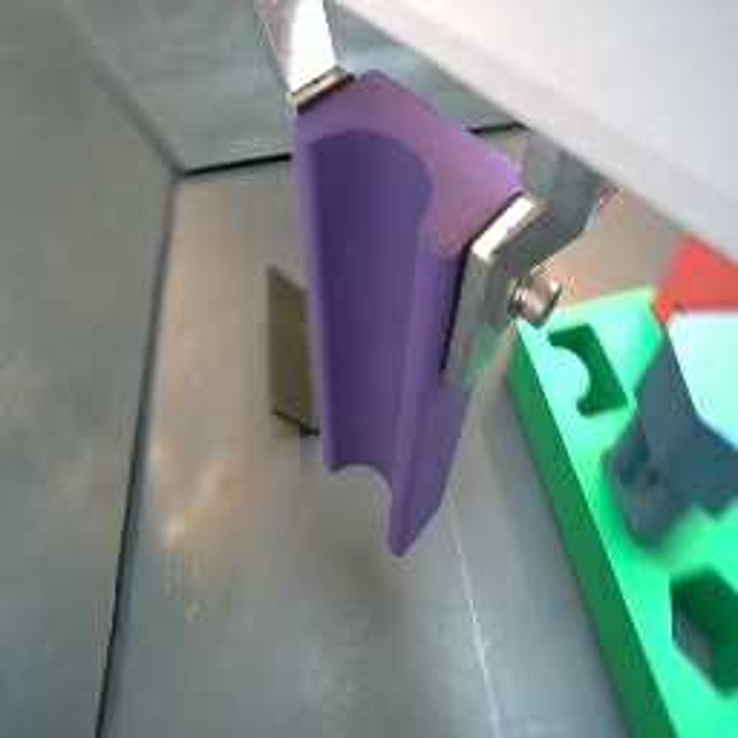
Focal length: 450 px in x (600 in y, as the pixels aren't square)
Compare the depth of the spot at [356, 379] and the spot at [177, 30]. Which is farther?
The spot at [177, 30]
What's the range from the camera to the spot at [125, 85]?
Around 523 mm
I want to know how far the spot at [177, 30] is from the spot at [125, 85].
Around 77 mm
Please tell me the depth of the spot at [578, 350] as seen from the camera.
Around 371 mm
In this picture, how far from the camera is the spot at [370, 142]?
Around 137 mm
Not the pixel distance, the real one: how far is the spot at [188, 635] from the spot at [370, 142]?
Around 286 mm
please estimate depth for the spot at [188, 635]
Around 312 mm
